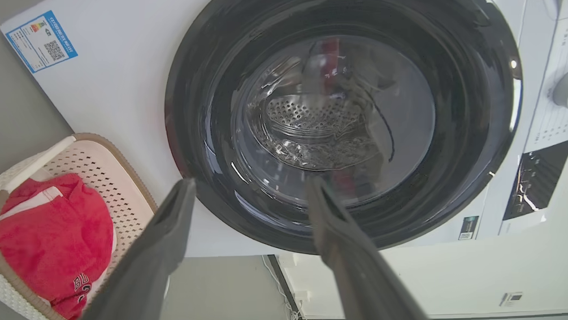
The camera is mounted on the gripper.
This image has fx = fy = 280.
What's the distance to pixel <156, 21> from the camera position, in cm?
The camera is 34.8 cm from pixel <156, 21>.
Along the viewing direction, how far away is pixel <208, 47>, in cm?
Somewhere near 34.5 cm.
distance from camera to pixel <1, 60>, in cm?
The camera is 38.0 cm from pixel <1, 60>.
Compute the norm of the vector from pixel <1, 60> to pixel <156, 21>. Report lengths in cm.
Straight line: 29.3 cm.
